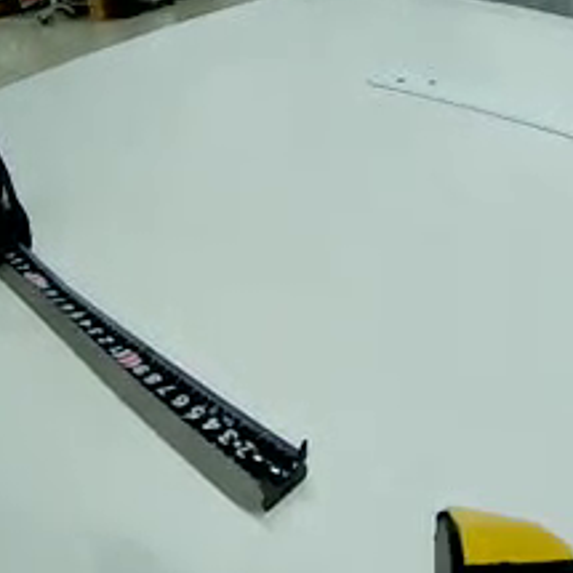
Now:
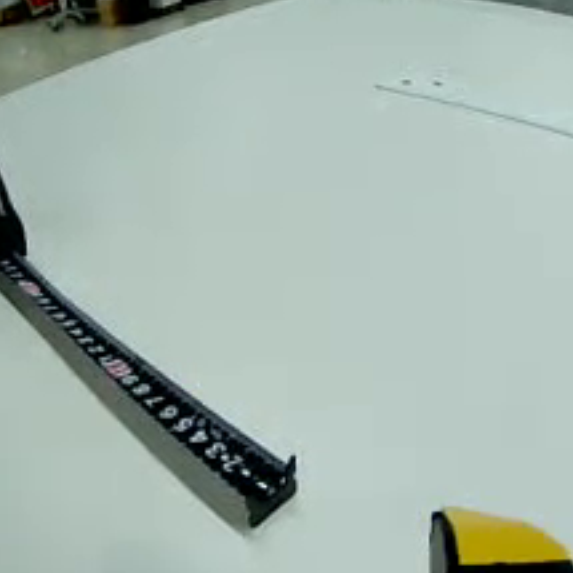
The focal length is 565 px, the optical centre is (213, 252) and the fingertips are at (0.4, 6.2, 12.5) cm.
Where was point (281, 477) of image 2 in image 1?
[293, 461]
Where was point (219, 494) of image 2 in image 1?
[233, 478]
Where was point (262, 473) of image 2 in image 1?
[274, 458]
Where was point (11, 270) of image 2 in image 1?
[18, 262]
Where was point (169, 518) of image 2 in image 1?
[178, 505]
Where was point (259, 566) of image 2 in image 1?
[268, 554]
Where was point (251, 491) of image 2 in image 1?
[265, 475]
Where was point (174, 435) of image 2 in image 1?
[187, 422]
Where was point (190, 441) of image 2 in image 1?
[203, 428]
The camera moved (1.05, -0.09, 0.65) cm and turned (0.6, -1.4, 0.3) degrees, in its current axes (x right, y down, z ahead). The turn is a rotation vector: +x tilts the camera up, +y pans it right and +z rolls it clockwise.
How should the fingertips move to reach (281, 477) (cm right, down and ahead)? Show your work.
Same point in image 1: (293, 461)
Lens distortion: noticeable, but triangulation still works here
With the camera's turn undone = (293, 461) rotated by (-0.6, 1.4, -0.3) degrees = (309, 468)
Parallax in x = 309 - 281 = 28 px
Pixels from centre = 309 - 213 = 96 px
Depth = (focal length * move right - pixels from centre * move ahead) / parallax = (565 * 1.05 - 96 * 0.65) / 28 = (593.25 - 62.4) / 28 = 530.85 / 28 = 19.0 cm
Right of the camera ≈ 2.4 cm
Down from the camera ≈ 8.1 cm
Offset = (right, down, depth) - fingertips = (2.4, 8.1, 19.0) - (0.4, 6.2, 12.5) = (2.0, 1.9, 6.5) cm
Would the fingertips close on that exact spot? no
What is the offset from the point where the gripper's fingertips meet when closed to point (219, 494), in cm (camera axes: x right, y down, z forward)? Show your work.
Same point in image 1: (233, 478)
Lens distortion: noticeable, but triangulation still works here
With the camera's turn undone = (233, 478) rotated by (-0.6, 1.4, -0.3) degrees = (248, 485)
Parallax in x = 248 - 219 = 29 px
Pixels from centre = 248 - 213 = 35 px
Depth = (focal length * move right - pixels from centre * move ahead) / parallax = (565 * 1.05 - 35 * 0.65) / 29 = (593.25 - 22.75) / 29 = 570.5 / 29 = 19.7 cm
Right of the camera ≈ 0.2 cm
Down from the camera ≈ 9.0 cm
Offset = (right, down, depth) - fingertips = (0.2, 9.0, 19.7) - (0.4, 6.2, 12.5) = (-0.2, 2.8, 7.2) cm
Would the fingertips close on that exact spot? no
